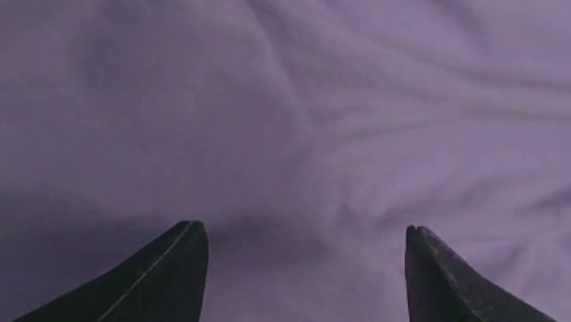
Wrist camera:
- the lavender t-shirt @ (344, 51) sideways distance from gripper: Right by 11 millimetres.
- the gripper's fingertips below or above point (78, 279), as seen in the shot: Above.
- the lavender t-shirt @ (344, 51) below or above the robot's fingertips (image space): Above.
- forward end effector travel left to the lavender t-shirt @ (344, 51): 75 millimetres.
